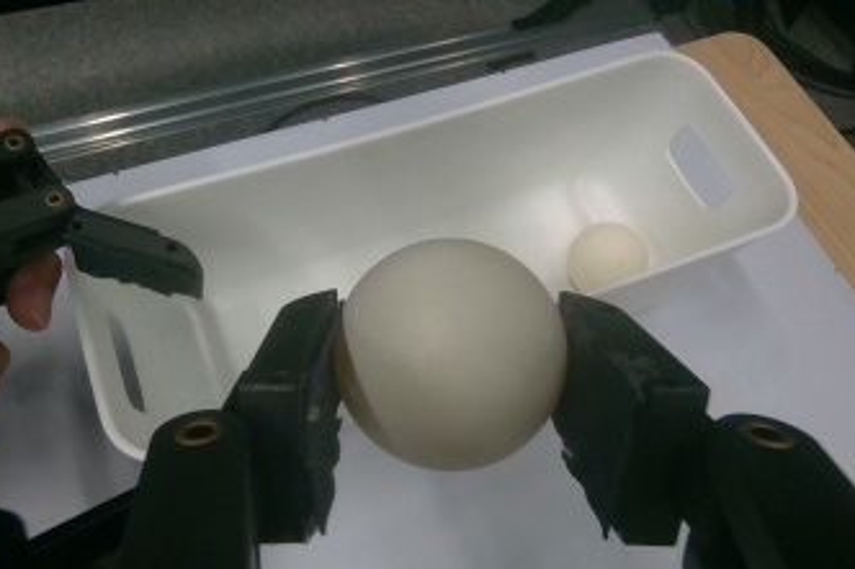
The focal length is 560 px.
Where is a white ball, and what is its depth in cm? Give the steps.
Pixel: (609, 253)
Edge pixels: (566, 271), (639, 238)
Span in the image = √((639 − 566)² + (271 − 238)²) = 80 px
Physical span ≈ 3.8 cm
Distance from the camera = focal length × physical span ÷ span in the image = 560 × 3.8 ÷ 80 = 26.6 cm
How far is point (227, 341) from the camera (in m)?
0.287
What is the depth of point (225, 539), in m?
0.053
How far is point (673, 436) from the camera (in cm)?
7.0
